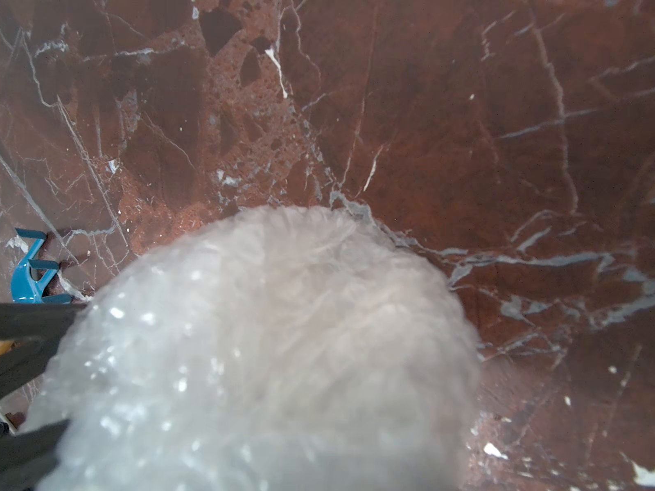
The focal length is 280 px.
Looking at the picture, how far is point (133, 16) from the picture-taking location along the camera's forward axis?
0.18 meters

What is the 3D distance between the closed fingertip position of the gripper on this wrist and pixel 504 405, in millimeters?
78

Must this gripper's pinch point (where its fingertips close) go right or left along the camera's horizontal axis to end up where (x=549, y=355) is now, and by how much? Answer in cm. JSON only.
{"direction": "right", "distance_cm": 8.7}

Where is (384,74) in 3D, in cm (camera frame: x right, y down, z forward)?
(2.5, -7.1, 12.3)

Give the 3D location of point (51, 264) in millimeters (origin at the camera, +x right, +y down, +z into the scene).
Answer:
(-255, 17, 253)

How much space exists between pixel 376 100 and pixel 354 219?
51mm

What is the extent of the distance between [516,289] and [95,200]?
292mm

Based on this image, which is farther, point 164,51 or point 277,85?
point 164,51

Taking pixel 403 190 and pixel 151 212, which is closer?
pixel 403 190

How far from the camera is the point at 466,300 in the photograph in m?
0.12

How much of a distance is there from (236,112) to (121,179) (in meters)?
0.12

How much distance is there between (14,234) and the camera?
290 millimetres

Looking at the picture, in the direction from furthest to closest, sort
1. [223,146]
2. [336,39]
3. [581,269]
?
[223,146], [336,39], [581,269]

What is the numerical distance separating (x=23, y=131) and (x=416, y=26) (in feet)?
1.18

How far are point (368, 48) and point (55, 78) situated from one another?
272 mm

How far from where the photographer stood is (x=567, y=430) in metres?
0.11

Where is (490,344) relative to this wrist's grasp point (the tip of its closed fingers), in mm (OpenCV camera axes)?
(68, -12, 21)

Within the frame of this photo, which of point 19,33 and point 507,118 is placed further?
point 19,33

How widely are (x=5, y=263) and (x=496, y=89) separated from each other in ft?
1.57

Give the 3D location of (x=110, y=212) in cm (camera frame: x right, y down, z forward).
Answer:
(-17.1, -2.4, 21.6)

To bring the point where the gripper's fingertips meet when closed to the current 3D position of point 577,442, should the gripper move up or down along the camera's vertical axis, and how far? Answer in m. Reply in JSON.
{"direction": "down", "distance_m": 0.020}

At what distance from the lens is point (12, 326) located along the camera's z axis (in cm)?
8.4

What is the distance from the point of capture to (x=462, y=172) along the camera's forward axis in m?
0.11

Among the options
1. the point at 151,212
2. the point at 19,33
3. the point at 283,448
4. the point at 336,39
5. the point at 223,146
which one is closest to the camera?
the point at 283,448

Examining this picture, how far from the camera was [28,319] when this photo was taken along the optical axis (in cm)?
8.6

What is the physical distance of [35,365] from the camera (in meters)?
0.09

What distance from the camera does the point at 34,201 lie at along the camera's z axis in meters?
0.27
